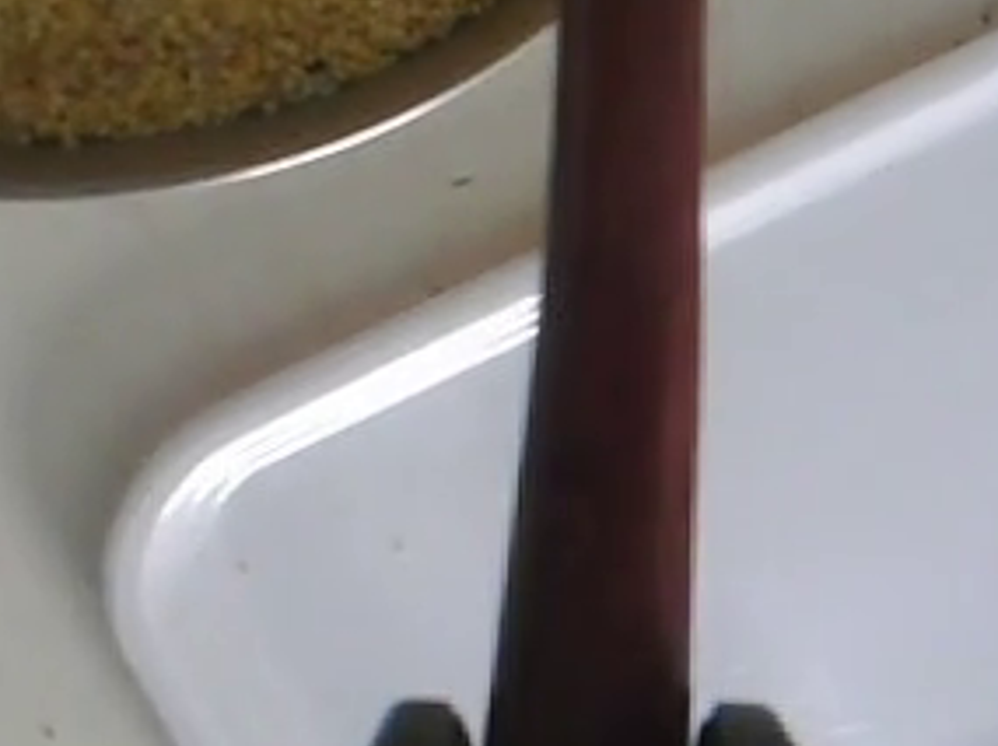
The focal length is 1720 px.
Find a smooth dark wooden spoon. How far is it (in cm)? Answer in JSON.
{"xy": [590, 663], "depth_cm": 10.7}
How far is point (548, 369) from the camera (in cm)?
10.9
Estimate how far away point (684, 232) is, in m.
0.109
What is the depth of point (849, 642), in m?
0.345
